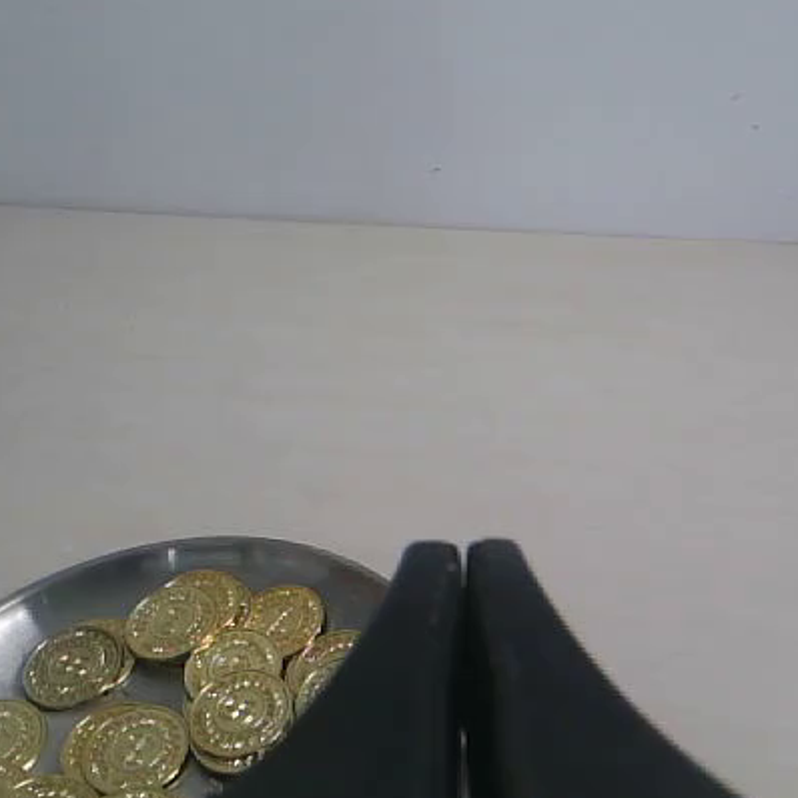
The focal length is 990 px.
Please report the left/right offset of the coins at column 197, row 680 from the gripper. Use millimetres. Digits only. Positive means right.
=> -88
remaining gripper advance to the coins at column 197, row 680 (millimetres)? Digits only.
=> 187
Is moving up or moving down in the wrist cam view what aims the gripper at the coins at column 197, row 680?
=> down
